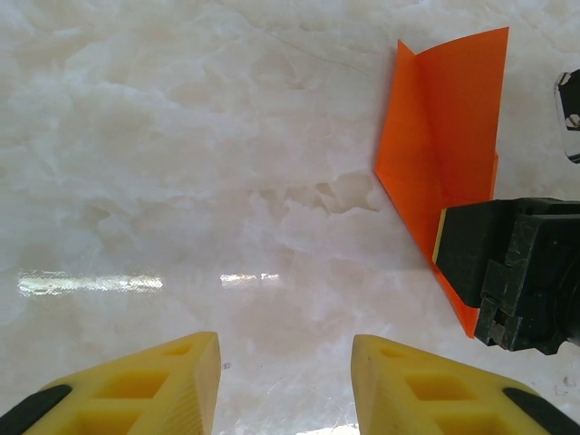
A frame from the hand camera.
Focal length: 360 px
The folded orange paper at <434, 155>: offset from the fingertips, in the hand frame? right by 104 millimeters; up by 3 millimeters; forward by 177 millimeters
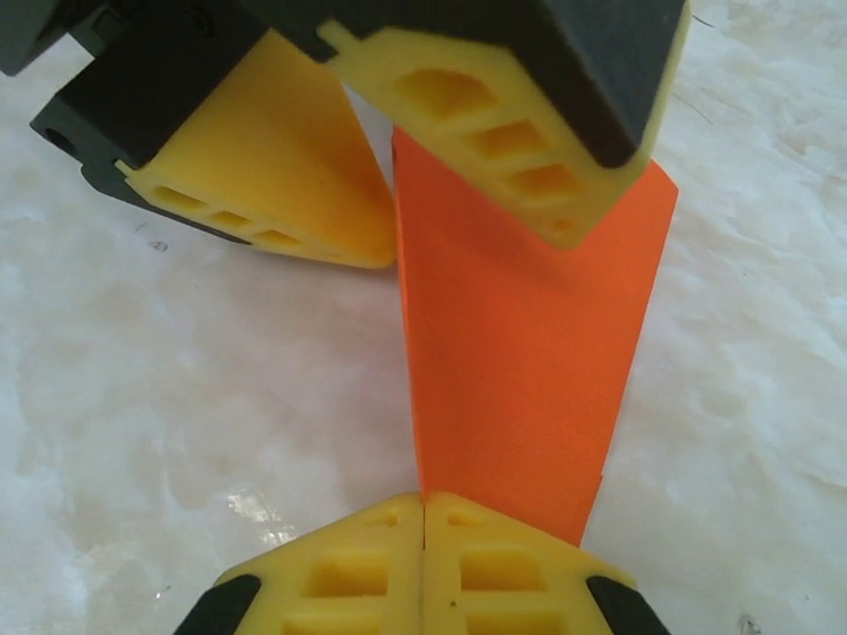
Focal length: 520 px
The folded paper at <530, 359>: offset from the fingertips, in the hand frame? right by 27 millimeters; up by 4 millimeters; forward by 50 millimeters
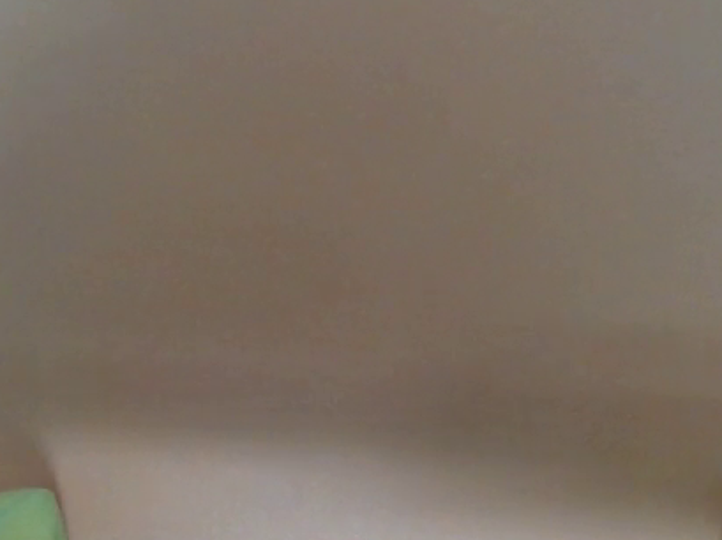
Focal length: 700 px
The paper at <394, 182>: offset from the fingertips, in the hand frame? left by 1 millimeter; up by 45 millimeters; forward by 8 millimeters
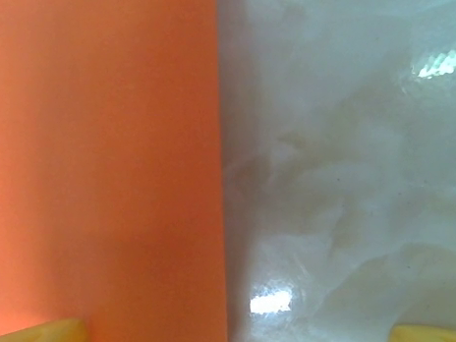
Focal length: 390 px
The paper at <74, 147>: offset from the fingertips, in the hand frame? left by 39 millimeters; up by 43 millimeters; forward by 15 millimeters
